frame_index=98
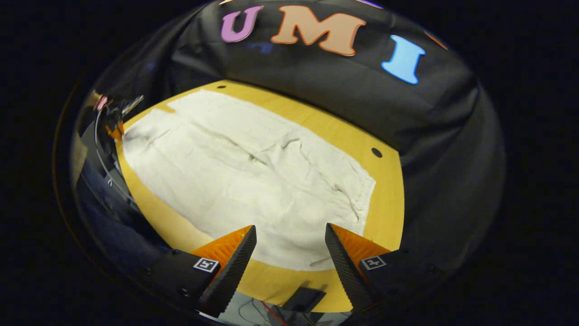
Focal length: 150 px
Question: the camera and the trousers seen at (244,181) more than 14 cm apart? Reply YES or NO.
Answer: YES

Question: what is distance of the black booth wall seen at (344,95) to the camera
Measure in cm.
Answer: 52.4

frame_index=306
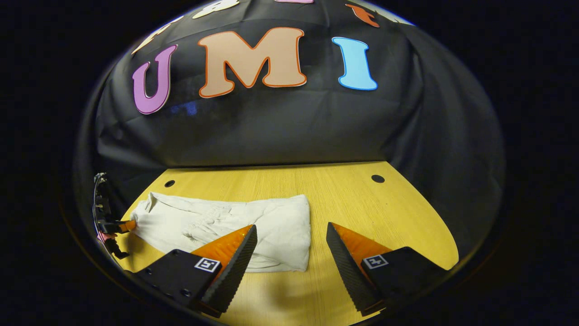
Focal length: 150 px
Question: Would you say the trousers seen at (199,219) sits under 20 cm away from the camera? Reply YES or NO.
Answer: NO

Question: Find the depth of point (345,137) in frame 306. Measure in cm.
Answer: 53.7

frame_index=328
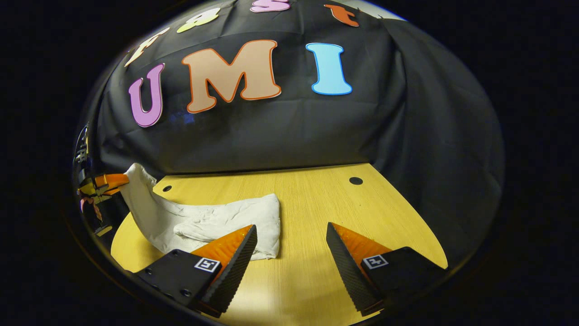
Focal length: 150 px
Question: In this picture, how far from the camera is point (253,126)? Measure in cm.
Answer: 53.8

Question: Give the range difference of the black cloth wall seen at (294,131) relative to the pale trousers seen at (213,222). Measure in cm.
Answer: 18.6

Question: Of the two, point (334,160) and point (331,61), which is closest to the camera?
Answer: point (331,61)

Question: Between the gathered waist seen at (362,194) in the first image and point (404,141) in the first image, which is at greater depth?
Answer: point (404,141) in the first image

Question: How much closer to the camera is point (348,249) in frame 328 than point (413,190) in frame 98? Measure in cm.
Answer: 48.2

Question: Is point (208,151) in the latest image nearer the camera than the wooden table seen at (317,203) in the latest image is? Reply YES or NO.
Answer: NO

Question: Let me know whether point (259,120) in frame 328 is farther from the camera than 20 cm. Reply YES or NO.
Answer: YES

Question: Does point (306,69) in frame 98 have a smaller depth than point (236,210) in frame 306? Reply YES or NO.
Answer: NO

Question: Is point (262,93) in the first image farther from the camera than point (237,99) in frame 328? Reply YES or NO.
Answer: YES

